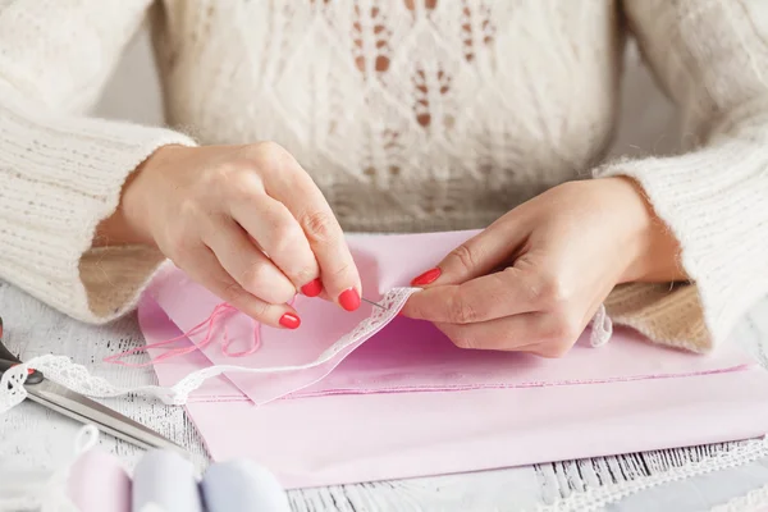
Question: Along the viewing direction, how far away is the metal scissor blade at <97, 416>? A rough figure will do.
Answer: ~57 centimeters

